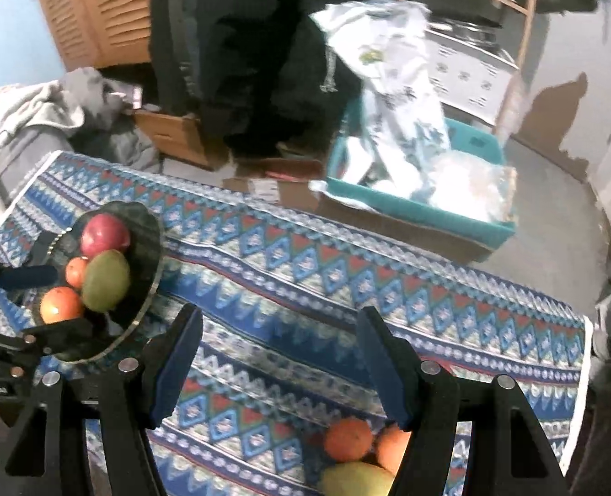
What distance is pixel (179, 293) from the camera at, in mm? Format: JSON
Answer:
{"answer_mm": 305}
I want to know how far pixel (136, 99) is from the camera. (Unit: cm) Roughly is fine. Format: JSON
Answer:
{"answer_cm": 80}
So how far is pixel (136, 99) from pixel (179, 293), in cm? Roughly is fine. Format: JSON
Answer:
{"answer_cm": 91}
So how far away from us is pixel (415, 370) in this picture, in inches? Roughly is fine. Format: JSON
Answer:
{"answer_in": 3}
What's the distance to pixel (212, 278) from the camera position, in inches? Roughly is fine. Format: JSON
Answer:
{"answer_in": 12}
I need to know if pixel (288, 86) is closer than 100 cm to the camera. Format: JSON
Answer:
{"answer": true}
